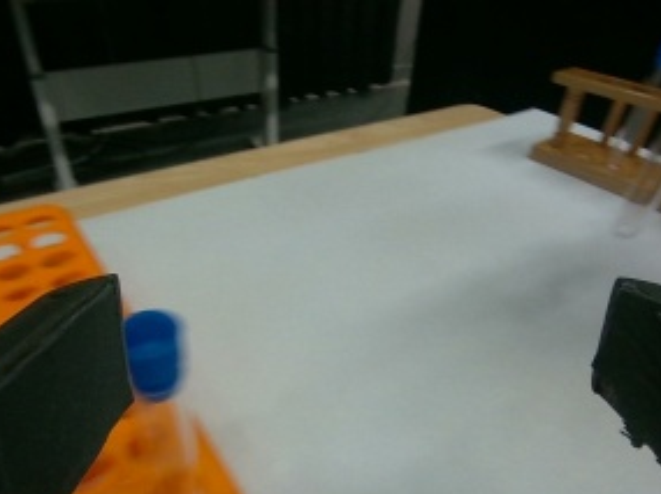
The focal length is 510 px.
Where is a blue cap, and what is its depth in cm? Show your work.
Location: (151, 325)
Opposite edges: (153, 311), (153, 400)
Span in the image = 400 - 311 = 89 px
Actual span ~ 2.2 cm
Distance from the camera = focal length * actual span / span in the image = 510 * 2.2 / 89 = 12.6 cm
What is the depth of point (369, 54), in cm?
255.2
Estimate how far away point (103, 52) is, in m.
1.745
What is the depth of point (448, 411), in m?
0.255
